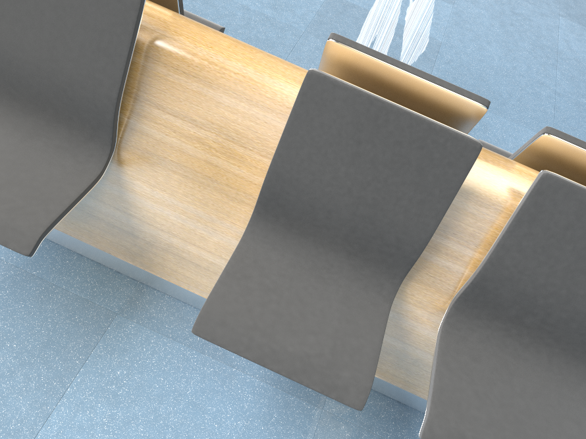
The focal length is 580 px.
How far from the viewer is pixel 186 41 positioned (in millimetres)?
1627

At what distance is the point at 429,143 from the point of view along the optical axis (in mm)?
1510

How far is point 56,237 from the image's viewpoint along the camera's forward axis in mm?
2004

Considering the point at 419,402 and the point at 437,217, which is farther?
the point at 419,402

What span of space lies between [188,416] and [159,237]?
57 cm

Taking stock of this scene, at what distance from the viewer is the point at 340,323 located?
64.8 inches

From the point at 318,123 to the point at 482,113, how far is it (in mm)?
474

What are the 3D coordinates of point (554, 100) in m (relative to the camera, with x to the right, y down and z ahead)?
(1.53, -0.70, 3.42)

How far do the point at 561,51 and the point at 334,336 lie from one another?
122 inches

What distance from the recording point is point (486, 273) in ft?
5.35

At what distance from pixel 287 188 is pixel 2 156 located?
33.3 inches

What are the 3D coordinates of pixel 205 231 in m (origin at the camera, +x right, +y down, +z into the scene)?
(-0.28, 0.04, 1.86)

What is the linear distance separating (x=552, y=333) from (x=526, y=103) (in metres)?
1.99

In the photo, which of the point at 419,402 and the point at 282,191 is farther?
the point at 419,402

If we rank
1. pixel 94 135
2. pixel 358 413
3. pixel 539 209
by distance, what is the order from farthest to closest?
1. pixel 358 413
2. pixel 94 135
3. pixel 539 209

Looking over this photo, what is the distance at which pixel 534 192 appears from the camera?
59.3 inches

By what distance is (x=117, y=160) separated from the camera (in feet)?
5.96

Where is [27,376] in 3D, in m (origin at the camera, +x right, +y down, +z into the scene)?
(-0.78, 0.46, 1.73)

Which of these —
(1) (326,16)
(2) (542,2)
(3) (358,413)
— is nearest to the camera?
(3) (358,413)

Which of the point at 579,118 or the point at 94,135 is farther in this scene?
the point at 579,118

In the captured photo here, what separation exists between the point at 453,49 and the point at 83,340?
2.70 meters

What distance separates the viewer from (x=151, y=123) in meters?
1.73

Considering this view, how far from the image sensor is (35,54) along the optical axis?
1638 millimetres
